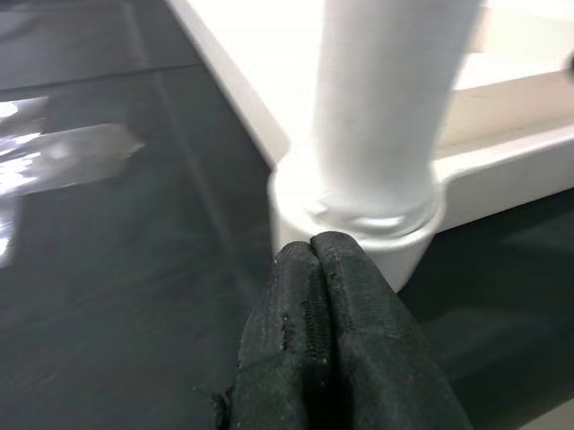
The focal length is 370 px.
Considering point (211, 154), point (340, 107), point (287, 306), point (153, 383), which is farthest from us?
point (211, 154)

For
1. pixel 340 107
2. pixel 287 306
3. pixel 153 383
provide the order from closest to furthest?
pixel 287 306 < pixel 340 107 < pixel 153 383

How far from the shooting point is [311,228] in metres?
0.12

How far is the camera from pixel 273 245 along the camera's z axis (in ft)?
0.71

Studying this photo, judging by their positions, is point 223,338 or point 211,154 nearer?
point 223,338

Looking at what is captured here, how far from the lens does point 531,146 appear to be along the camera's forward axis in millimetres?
171

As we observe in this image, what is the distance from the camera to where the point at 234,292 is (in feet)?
0.64

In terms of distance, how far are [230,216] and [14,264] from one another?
12.4 cm

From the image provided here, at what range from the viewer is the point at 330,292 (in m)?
0.07

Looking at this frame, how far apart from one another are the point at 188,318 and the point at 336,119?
13.1 centimetres

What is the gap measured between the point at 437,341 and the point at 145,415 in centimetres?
13.8

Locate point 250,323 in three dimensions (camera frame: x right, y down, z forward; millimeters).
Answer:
(-7, 20, 67)

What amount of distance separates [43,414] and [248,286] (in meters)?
0.10

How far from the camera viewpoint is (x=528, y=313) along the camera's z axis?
191 millimetres

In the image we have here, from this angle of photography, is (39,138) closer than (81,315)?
No

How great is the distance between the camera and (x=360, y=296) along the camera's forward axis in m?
0.07

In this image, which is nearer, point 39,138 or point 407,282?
point 407,282

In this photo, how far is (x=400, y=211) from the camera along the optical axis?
117 mm

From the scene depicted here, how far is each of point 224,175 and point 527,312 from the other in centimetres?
20.1

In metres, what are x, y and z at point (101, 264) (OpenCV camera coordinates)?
(-0.106, 0.029, 0.204)

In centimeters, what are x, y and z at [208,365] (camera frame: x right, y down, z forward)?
(-3.8, 7.1, 16.9)

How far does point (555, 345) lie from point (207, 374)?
0.17 meters

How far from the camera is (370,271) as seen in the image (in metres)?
0.07
